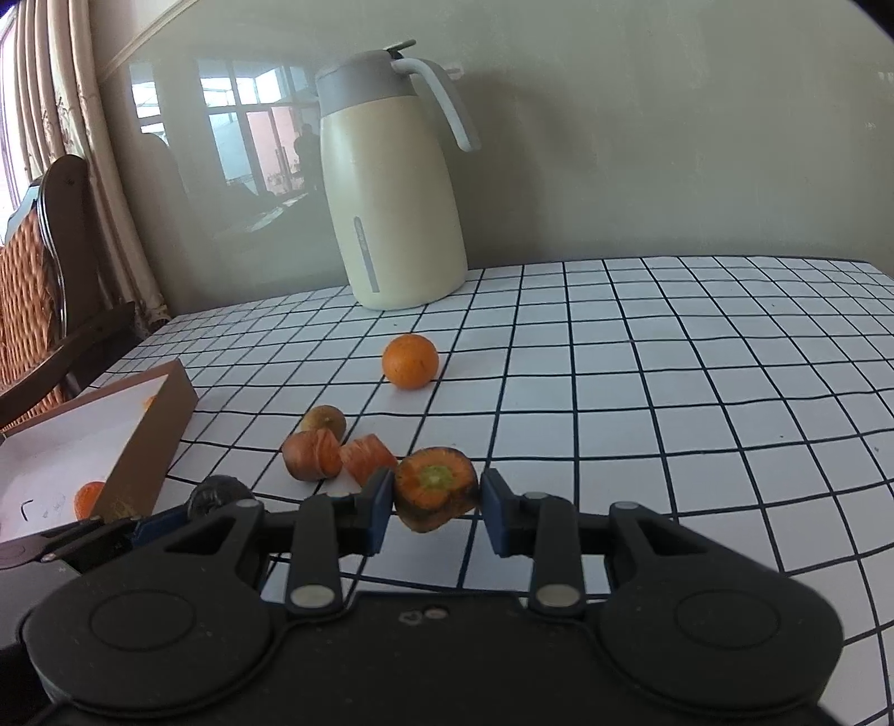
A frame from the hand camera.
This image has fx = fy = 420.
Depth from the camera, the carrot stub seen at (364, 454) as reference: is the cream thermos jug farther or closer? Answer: Farther
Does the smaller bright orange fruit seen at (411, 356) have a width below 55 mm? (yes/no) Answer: Yes
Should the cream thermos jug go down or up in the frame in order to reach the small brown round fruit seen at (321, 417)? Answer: Down
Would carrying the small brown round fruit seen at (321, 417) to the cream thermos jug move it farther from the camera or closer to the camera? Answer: Farther
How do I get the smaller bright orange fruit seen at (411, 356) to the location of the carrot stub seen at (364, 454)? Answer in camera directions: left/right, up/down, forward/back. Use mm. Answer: Left 20 mm / down 54 mm / back 70 mm
